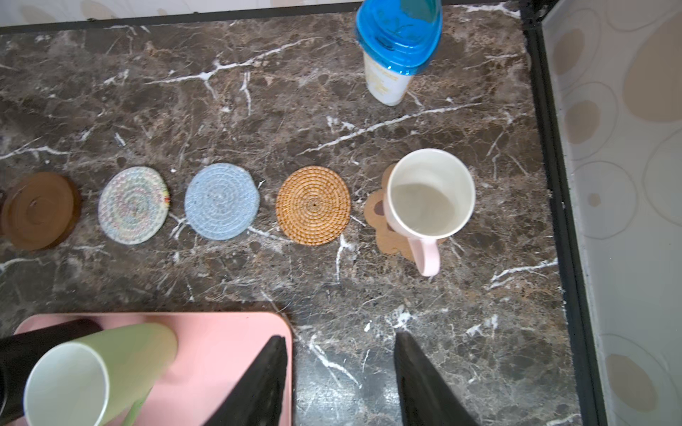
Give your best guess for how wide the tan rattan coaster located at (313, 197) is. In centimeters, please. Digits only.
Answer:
10.5
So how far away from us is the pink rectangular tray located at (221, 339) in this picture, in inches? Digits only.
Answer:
12.5
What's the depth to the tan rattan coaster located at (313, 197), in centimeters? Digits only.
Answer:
33.9
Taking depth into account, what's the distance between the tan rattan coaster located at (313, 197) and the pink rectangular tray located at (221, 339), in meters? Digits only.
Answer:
0.215
